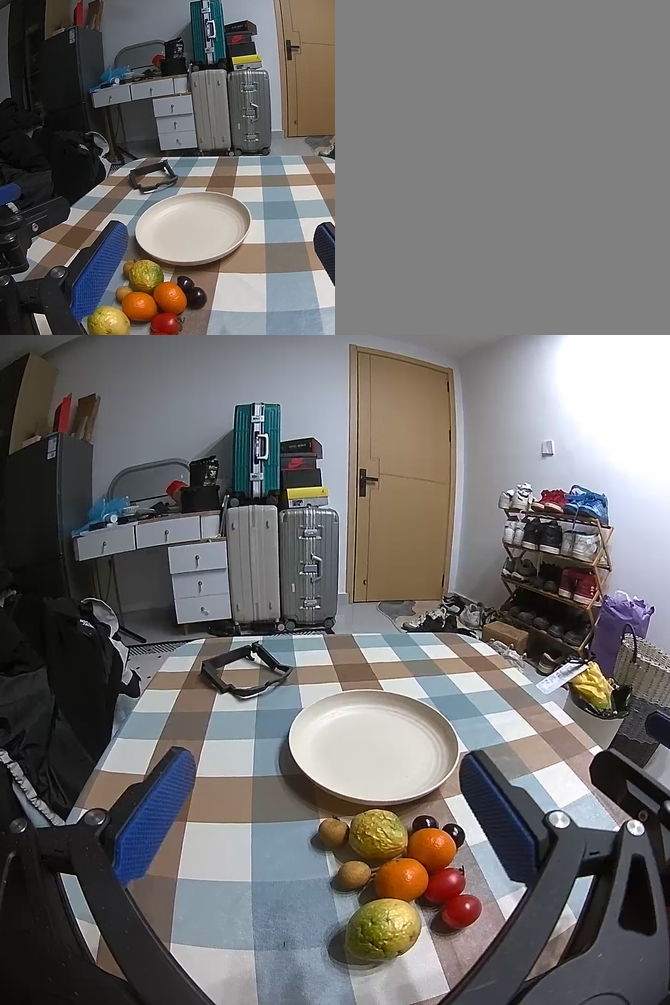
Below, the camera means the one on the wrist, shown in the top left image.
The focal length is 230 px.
range to the cream plate at (193,228) (millimetres) = 411
range to point (223,325) (millimetres) = 218
range to point (58,109) (millimetres) = 2319
range to point (147,240) (millimetres) = 388
range to point (323,3) (millimetres) = 1529
range to point (301,72) (millimetres) = 1944
point (41,66) distance from viewpoint (millimetres) = 2194
